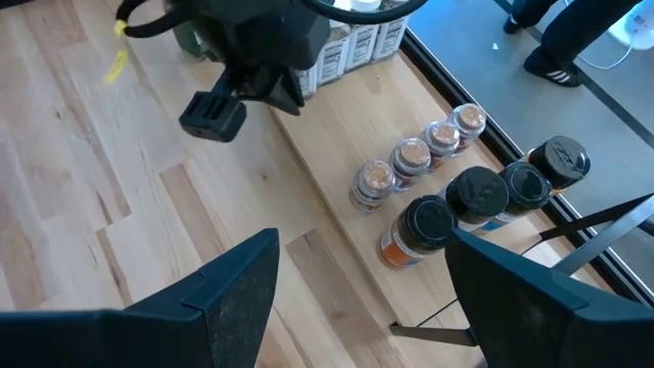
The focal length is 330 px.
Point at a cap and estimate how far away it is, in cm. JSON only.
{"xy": [559, 157], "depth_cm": 29.0}
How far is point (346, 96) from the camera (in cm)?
42.9
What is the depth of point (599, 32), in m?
1.266
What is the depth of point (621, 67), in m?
1.710
